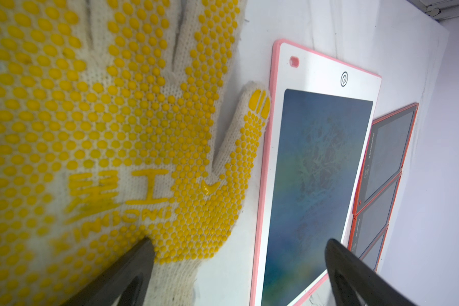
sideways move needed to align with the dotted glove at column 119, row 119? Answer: 1.9 inches left
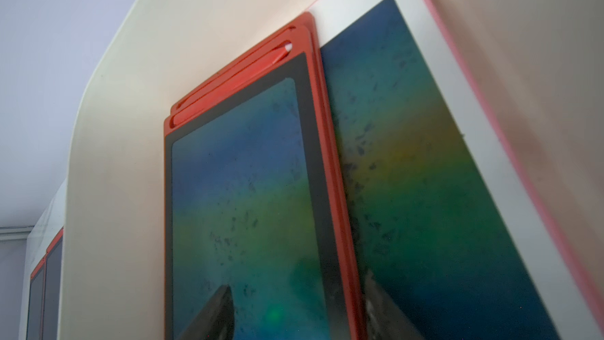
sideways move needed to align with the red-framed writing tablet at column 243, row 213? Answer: 1.3 inches left
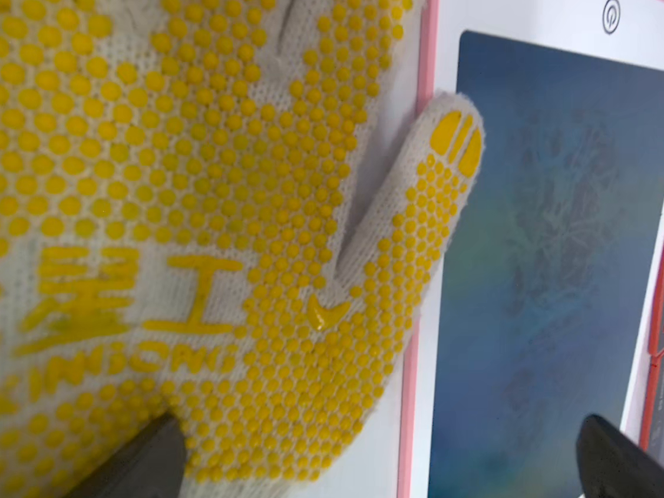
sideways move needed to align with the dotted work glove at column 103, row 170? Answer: 1.9 inches left
